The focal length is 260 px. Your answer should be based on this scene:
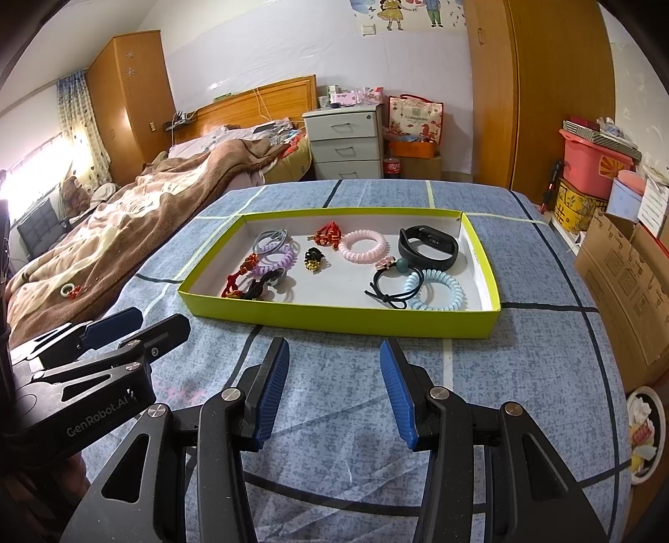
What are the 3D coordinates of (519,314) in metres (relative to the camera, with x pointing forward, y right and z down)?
(0.179, 0.161, 0.029)

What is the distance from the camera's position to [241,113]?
157.6 centimetres

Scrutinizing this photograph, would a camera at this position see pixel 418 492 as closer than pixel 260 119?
Yes

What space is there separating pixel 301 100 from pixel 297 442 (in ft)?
6.07

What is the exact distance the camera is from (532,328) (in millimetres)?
166

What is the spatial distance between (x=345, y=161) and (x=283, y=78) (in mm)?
911

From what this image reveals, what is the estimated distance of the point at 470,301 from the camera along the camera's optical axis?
0.20 m

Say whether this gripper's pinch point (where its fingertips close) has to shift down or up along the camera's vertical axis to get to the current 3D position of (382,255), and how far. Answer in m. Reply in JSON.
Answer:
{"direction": "up", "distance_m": 0.062}

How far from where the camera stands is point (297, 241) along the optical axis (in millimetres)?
307

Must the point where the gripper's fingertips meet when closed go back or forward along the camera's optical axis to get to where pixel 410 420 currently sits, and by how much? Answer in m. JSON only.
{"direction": "back", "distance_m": 0.061}

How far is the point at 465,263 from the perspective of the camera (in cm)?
23.7

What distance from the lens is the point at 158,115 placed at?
1.56 metres

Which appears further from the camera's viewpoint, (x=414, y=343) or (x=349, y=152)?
(x=349, y=152)

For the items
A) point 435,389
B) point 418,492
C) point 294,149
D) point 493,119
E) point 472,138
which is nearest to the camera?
point 435,389

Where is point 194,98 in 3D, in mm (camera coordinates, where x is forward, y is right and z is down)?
(1616, -1238, -1629)

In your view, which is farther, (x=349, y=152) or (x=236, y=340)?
(x=349, y=152)

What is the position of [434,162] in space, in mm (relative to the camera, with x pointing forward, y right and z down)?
(1401, 633, -738)

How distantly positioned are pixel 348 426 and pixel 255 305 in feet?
0.37

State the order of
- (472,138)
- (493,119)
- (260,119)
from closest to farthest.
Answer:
1. (493,119)
2. (472,138)
3. (260,119)

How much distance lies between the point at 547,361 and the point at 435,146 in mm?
1593

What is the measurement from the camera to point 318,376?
173mm

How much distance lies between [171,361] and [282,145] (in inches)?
52.48

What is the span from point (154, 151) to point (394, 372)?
8.324ft

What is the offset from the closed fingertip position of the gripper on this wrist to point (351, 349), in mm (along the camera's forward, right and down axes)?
(57, 13, 15)

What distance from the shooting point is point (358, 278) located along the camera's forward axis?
0.788 ft

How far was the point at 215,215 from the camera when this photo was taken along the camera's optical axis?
1.368 feet

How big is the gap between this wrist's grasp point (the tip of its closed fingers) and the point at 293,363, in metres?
0.07
